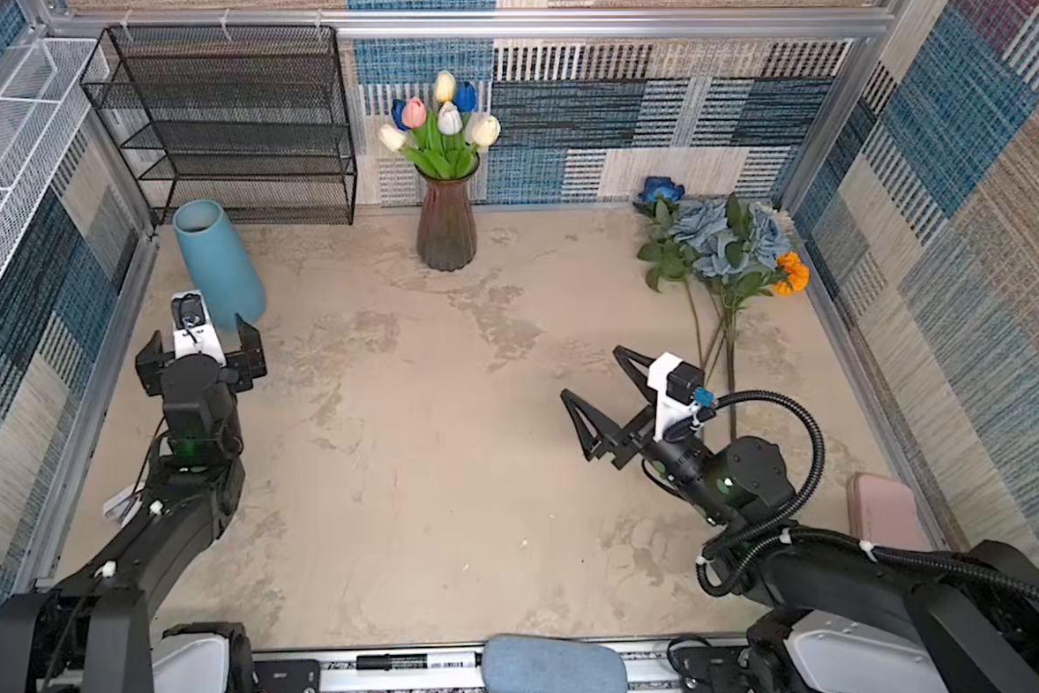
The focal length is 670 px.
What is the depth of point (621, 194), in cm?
129.5
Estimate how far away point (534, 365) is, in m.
1.013
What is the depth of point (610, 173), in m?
1.235
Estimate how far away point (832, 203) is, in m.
1.165
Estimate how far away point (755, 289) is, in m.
1.085
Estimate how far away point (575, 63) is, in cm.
106.7
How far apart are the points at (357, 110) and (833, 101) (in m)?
0.786
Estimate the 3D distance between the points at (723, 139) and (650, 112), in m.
0.156
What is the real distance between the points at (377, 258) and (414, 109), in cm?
32.4
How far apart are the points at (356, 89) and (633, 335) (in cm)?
59.6
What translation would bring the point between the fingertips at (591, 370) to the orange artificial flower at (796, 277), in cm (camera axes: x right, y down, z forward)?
40.7, -10.7, 31.5
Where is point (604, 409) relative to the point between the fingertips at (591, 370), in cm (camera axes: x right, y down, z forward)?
0.0, 3.3, -6.4
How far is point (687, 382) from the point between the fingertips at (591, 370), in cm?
14.4
